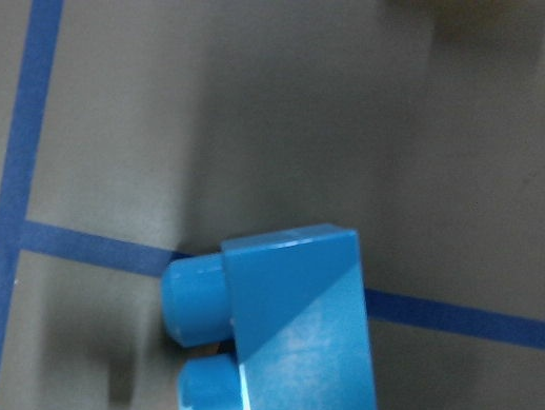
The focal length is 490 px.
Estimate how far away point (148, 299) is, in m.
0.166
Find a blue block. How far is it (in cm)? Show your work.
Pixel: (284, 292)
Edges: (179, 384), (371, 363)
Apparent span = sqrt((371 - 179)^2 + (384 - 363)^2) = 193 px
Actual span: about 5.6 cm
Distance from the camera = focal length * actual span / apparent span = 490 * 5.6 / 193 = 14.2 cm
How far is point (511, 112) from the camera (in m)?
0.163
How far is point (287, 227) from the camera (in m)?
0.165
